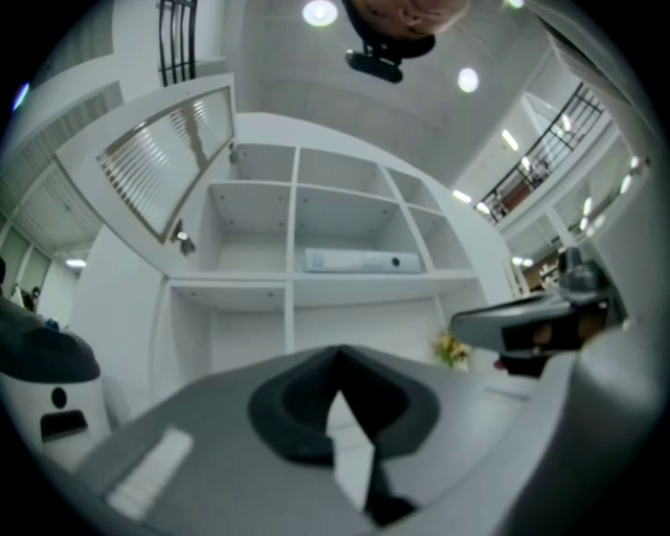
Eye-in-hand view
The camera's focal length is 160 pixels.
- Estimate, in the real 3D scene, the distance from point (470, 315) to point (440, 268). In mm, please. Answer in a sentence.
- The distance from point (470, 315) to point (440, 268) is 689 millimeters.
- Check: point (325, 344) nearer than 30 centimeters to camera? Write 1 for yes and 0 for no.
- 0
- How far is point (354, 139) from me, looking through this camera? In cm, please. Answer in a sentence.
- The distance from the camera to point (354, 139) is 152.1 centimeters.
